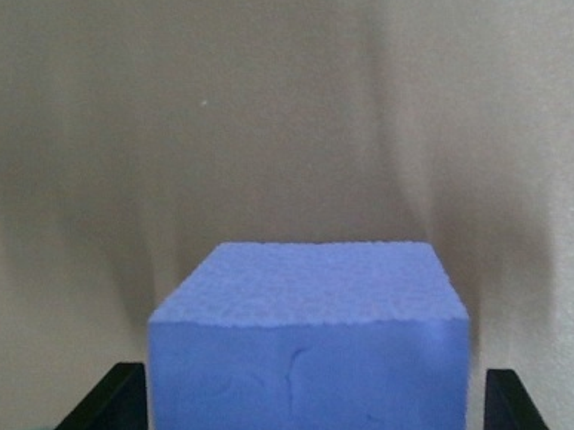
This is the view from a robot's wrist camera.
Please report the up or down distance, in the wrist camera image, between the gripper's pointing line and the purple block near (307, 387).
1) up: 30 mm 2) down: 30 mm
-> 1)
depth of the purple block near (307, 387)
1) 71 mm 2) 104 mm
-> 2)
